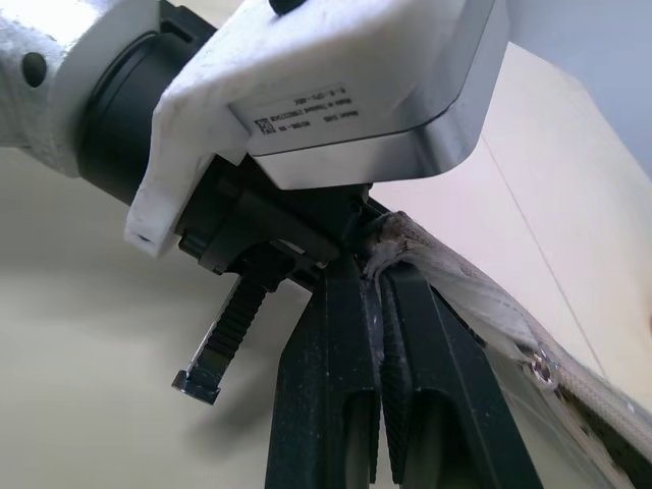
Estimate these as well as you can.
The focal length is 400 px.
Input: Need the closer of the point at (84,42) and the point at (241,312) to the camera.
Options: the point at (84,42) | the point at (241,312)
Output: the point at (84,42)
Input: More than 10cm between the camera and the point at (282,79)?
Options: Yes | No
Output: No
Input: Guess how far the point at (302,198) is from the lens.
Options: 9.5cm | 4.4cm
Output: 9.5cm
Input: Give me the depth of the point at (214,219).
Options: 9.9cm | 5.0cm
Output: 9.9cm
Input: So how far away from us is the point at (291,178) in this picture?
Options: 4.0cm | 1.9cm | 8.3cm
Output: 8.3cm
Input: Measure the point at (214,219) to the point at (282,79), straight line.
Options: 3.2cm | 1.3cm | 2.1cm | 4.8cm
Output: 4.8cm
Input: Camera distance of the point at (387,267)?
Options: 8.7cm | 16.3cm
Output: 8.7cm
